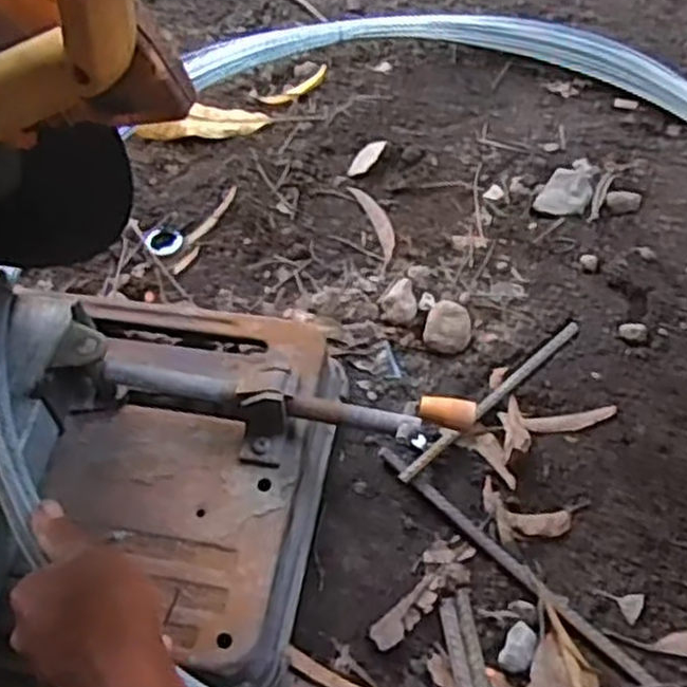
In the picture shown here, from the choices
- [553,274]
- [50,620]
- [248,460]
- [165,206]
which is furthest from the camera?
[165,206]

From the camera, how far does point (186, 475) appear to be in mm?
579

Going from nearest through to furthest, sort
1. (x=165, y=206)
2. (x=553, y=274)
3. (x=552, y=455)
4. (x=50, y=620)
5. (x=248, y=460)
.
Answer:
(x=50, y=620), (x=248, y=460), (x=552, y=455), (x=553, y=274), (x=165, y=206)

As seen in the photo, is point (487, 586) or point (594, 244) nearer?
point (487, 586)

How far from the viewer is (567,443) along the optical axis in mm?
656

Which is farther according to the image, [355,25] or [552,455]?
[355,25]

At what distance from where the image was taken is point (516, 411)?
26.38 inches

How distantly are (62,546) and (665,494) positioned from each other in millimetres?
441

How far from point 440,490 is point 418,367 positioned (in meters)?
0.112

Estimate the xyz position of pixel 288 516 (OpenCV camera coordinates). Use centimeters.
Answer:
(-3.8, 11.9, 56.5)

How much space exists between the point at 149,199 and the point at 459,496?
1.399ft

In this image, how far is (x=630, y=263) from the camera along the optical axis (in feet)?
2.379

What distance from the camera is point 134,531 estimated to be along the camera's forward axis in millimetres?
560

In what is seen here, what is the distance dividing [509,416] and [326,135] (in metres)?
0.352

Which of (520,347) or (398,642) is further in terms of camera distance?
(520,347)

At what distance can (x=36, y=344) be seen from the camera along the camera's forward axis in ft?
1.924

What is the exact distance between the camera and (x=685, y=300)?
0.709 meters

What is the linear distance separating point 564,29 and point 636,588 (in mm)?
562

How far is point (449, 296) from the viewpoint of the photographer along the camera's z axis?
2.385ft

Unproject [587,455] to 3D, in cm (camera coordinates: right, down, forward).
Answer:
(19.5, 8.9, 65.1)

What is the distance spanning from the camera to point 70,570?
454 mm

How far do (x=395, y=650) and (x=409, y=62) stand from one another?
1.955 ft

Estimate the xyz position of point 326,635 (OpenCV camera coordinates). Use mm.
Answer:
(-13, 214, 599)
